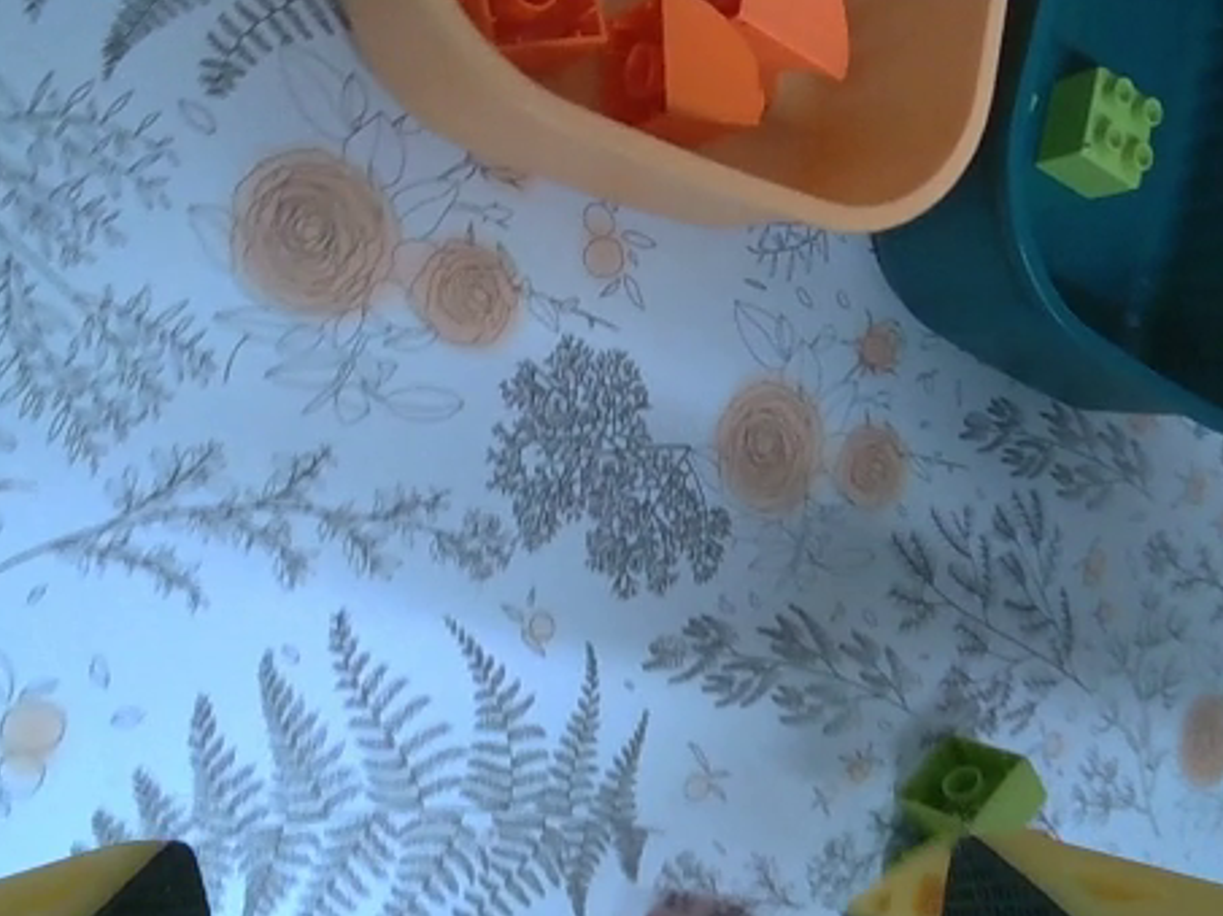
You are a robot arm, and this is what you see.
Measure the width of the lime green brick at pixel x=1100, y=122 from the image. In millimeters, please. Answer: about 37 millimetres
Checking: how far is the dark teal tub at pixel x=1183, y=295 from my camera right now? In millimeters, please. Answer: about 382 millimetres
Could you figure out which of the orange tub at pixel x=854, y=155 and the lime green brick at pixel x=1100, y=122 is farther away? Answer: the lime green brick
